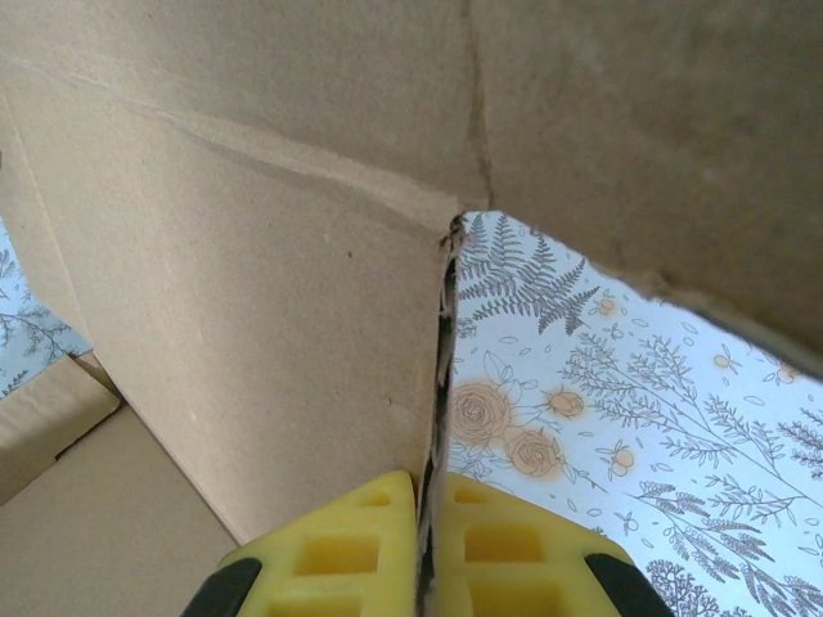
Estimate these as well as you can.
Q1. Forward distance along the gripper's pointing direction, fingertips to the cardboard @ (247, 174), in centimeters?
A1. 2.7

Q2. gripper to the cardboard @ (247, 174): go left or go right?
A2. left

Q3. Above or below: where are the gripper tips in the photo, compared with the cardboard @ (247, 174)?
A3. below

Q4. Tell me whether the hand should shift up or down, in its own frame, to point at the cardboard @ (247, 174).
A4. up

